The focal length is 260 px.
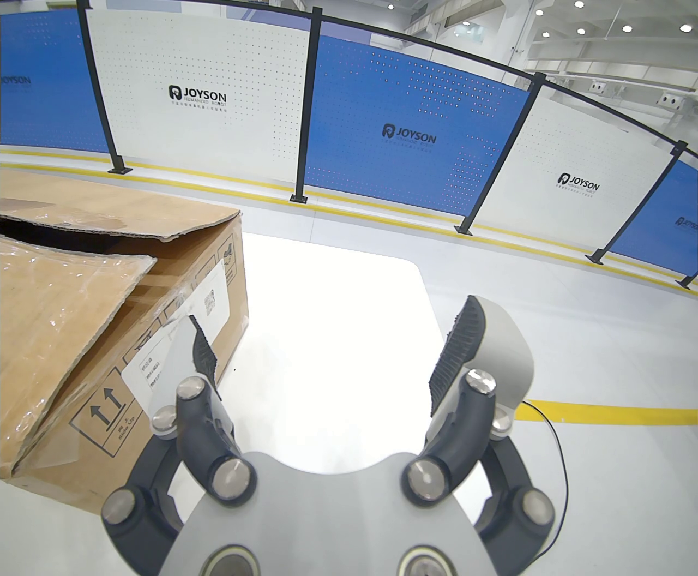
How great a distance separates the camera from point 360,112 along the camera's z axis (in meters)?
1.831

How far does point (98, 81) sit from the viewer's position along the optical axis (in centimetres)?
165.2

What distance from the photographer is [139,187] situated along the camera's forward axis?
185.4 cm

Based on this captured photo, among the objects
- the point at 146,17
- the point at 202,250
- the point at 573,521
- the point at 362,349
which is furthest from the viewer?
the point at 146,17

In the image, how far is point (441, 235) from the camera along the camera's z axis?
7.294 ft

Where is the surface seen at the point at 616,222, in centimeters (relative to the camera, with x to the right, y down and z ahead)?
(267.5, -65.0, 239.5)

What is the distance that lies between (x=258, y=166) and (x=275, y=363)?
2142 mm

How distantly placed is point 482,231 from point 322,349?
99.22 inches

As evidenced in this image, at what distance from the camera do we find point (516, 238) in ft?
8.069

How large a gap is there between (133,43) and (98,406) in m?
2.489

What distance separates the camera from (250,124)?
1.887 m

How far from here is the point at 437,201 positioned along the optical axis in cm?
227.1

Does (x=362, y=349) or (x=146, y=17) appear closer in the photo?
(x=362, y=349)

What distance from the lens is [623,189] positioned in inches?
85.93

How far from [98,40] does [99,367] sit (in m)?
2.603

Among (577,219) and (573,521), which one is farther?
(577,219)

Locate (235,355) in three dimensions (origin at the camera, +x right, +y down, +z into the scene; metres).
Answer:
(-0.133, 0.084, 0.328)
